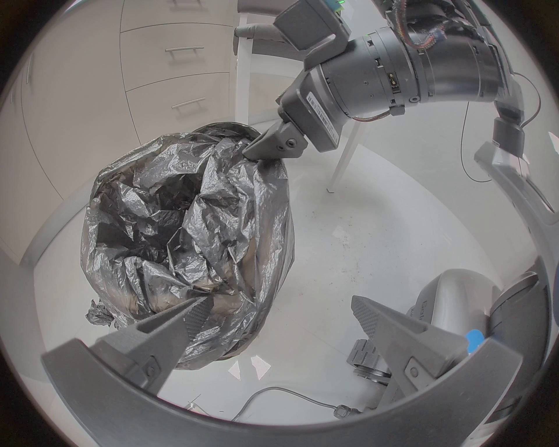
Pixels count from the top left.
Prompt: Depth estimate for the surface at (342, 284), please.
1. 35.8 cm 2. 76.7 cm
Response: 1

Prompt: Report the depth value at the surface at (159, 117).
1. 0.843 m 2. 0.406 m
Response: 2

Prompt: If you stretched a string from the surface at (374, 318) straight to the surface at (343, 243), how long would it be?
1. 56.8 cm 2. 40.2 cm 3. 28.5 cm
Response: 2

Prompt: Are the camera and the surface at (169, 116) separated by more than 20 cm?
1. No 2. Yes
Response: 2

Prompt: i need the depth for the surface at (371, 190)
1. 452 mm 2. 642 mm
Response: 2

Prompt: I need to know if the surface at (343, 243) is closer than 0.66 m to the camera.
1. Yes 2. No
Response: 1

